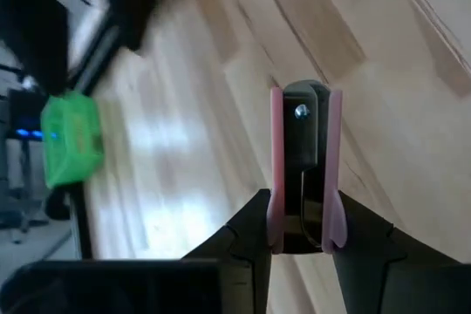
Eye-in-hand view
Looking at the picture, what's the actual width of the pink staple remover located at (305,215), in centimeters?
1.9 cm
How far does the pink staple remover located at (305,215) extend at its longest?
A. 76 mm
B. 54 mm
B
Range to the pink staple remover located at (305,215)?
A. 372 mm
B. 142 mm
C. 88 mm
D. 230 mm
C
